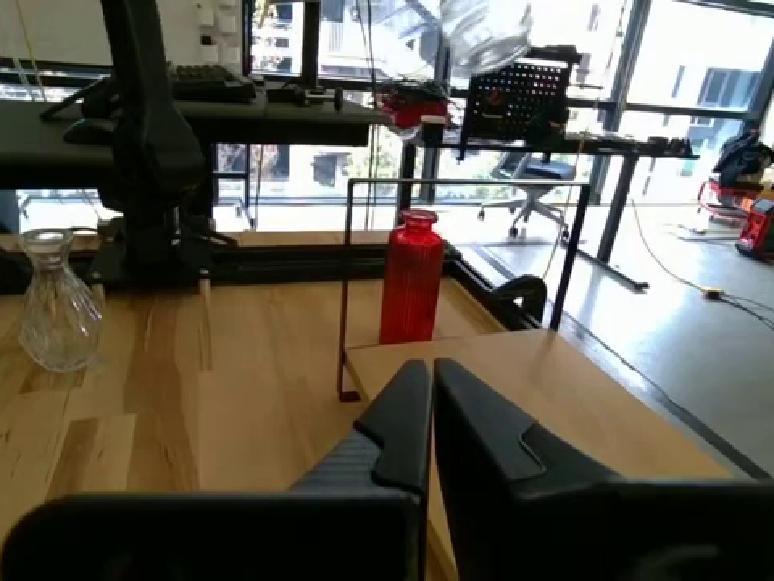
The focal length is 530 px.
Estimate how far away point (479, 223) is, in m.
3.914
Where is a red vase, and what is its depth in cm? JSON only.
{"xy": [407, 312], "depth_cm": 49.3}
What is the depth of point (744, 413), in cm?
199.9
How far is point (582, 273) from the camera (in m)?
3.227
